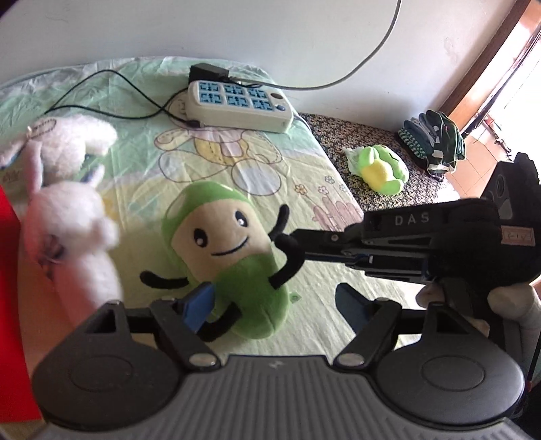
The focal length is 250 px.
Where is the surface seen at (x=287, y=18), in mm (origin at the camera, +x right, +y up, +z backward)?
(22, 496, -453)

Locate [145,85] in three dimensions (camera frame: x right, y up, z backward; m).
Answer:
(-0.237, 0.249, -0.352)

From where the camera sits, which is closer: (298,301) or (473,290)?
(473,290)

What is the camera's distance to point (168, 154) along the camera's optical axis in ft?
0.936

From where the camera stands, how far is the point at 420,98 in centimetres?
86.6

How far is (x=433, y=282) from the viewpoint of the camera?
0.464ft

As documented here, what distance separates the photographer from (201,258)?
16.3 centimetres

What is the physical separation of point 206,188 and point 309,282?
14.6cm

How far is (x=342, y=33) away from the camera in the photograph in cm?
53.0

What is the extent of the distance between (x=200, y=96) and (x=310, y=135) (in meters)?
0.206

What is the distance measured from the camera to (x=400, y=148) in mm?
926

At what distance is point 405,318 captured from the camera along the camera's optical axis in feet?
0.281

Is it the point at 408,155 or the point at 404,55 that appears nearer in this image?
the point at 404,55

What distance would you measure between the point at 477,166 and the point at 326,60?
2.027m

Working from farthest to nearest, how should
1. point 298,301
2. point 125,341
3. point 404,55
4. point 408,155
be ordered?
point 408,155 → point 404,55 → point 298,301 → point 125,341

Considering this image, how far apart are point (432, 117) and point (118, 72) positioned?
1068 millimetres

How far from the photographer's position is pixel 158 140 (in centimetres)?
29.1

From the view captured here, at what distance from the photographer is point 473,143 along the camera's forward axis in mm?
1657

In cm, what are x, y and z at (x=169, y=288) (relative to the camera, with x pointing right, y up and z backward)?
(-9.1, -5.3, -19.2)

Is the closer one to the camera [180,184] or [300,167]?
[180,184]

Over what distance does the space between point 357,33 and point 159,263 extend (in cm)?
74.6

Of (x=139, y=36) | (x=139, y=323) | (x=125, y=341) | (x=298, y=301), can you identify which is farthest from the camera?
(x=139, y=36)

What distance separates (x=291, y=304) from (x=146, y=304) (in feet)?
0.439
